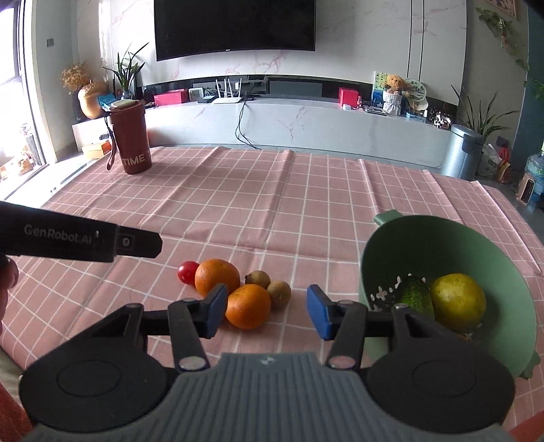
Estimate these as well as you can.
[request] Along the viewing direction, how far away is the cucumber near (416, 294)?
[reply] Roughly 173 mm.
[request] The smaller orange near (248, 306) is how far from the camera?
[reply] Maybe 217 mm.
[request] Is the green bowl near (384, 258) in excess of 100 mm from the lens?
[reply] yes
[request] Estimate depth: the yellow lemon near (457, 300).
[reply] That's 181 mm.
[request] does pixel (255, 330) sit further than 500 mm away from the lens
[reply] no
